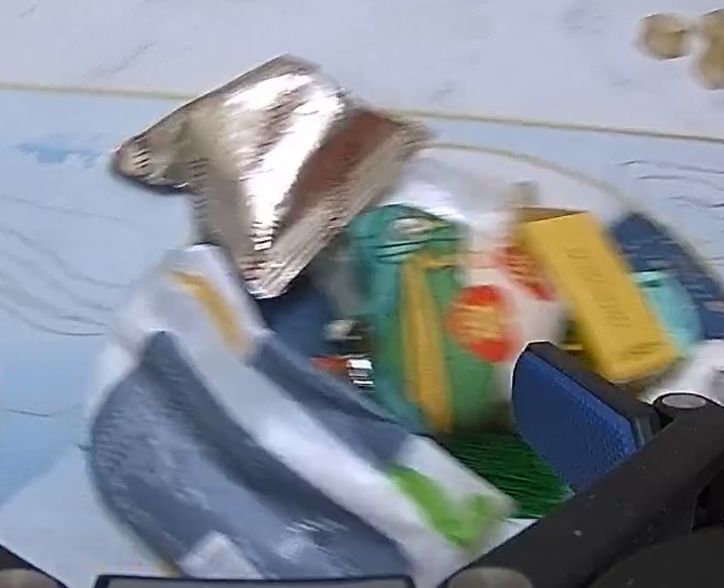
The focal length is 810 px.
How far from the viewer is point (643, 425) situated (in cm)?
10.6

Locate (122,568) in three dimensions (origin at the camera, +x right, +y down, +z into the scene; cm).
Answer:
(-6.7, 8.2, 22.1)

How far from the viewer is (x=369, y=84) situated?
1.228 feet

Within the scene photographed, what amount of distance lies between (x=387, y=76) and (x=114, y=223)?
157 millimetres

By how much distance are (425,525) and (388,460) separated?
0.018 meters

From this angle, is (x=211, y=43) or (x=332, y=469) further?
(x=211, y=43)

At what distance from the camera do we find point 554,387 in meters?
0.130

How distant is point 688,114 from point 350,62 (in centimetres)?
18.5

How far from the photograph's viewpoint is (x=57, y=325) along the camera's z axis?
267 mm

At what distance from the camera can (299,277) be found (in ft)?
0.975

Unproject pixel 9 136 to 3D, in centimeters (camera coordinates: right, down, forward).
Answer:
(-15.0, -6.4, 31.7)

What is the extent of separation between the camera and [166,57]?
0.364m

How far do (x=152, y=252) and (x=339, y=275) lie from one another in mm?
70

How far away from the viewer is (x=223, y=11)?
1.297 feet

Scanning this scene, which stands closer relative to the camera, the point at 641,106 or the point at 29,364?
the point at 29,364

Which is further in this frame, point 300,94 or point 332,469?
point 300,94

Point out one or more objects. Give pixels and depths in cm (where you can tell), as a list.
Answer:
- silver foil pouch (273,185): 28.2 cm
- white-and-blue packet (263,411)
- green packet (426,323): 22.6 cm

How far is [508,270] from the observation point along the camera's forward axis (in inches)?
9.45
